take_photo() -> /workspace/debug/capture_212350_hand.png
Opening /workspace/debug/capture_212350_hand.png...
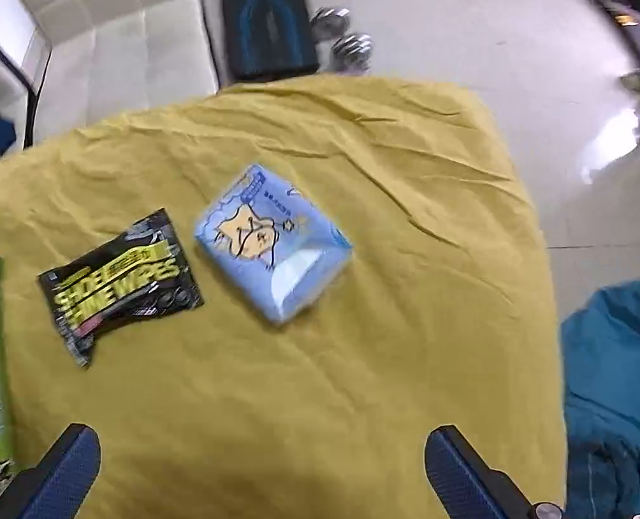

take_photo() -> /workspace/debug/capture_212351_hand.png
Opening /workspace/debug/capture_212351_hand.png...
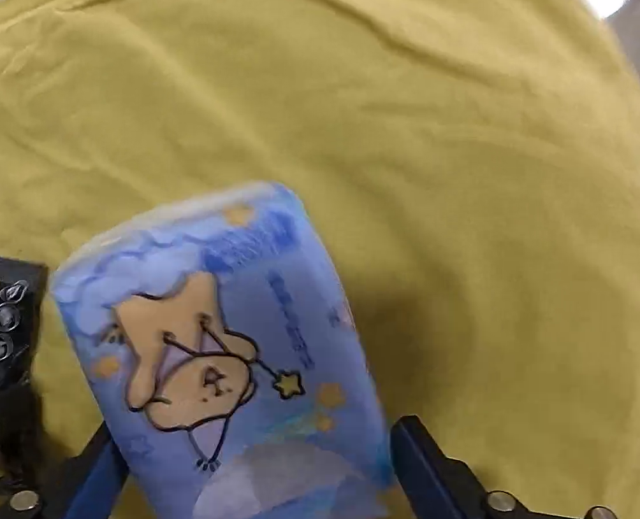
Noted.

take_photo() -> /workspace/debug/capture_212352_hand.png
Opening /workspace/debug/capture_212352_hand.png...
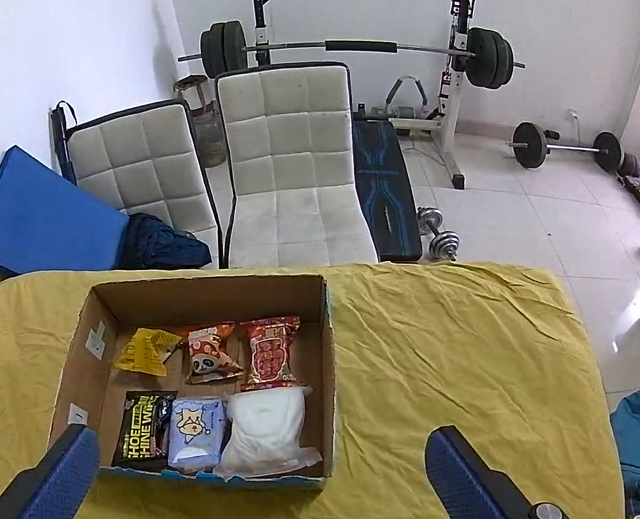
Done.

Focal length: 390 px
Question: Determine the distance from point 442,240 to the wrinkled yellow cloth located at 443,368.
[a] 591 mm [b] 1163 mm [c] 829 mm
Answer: [b] 1163 mm

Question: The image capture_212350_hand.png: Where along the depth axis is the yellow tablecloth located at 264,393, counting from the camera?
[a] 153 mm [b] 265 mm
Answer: [b] 265 mm

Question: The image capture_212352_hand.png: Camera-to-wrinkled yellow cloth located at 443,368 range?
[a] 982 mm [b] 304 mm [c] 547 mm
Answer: [c] 547 mm

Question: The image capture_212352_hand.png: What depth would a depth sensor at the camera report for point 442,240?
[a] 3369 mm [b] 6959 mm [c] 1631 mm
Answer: [c] 1631 mm

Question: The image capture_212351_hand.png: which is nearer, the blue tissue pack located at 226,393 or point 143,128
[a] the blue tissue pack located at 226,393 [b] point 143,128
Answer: [a] the blue tissue pack located at 226,393

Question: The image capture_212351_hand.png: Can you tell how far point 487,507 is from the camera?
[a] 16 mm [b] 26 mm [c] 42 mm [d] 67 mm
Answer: [d] 67 mm

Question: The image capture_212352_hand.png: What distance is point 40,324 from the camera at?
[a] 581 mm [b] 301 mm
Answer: [a] 581 mm

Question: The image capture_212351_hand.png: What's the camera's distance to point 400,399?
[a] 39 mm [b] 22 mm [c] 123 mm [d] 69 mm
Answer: [c] 123 mm

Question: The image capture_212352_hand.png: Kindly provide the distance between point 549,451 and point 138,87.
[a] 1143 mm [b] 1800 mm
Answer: [b] 1800 mm

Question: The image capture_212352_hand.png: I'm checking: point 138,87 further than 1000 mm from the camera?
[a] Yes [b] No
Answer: [a] Yes

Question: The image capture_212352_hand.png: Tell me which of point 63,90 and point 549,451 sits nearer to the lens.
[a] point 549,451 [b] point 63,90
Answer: [a] point 549,451

